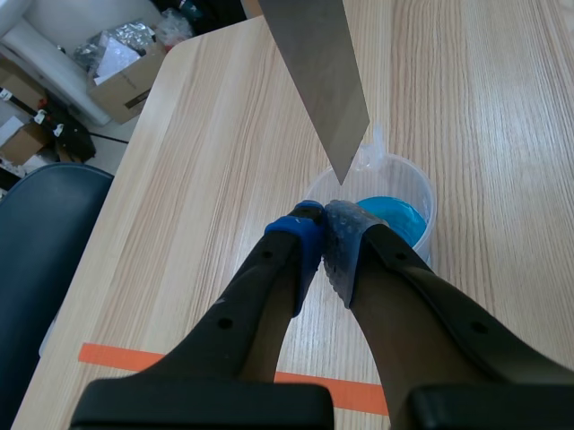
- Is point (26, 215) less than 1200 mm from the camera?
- Yes.
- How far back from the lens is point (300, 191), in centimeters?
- From the viewpoint of this photo, point (300, 191) is 37.7 cm away.
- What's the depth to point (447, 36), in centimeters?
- From where the picture was taken, point (447, 36) is about 39.7 cm away.
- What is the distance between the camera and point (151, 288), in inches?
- Looking through the camera, point (151, 288) is about 15.6 in away.
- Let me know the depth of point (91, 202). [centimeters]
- The distance from the camera to point (91, 202) is 50.9 cm.
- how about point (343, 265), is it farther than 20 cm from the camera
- No.
